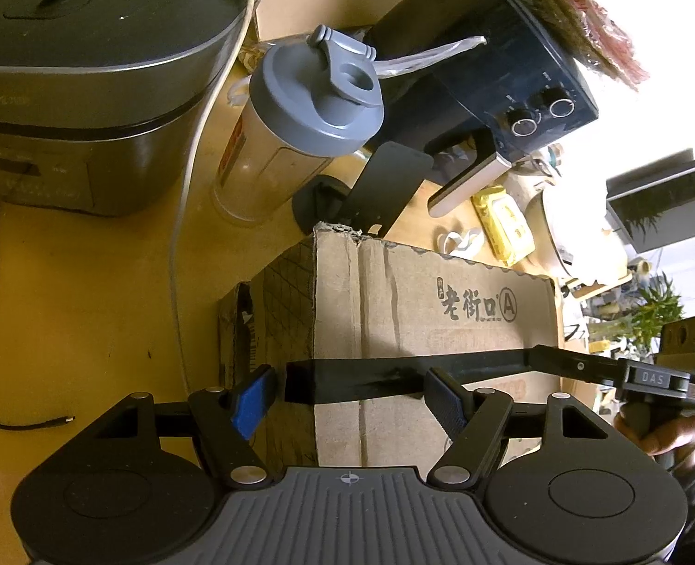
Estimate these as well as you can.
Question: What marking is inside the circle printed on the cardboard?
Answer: The letter A.

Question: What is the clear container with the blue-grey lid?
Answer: It is a shaker-style drink bottle.

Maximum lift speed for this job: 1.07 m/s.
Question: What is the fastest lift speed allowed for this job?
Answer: 1.07 m/s

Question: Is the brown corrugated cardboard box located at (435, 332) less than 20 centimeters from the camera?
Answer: yep

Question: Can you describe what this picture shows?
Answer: A black gripper is at a cardboard box with black tape on a cluttered wooden surface, with a shaker bottle, dark appliances and a yellow packet nearby, and a hand holding another device at the right.

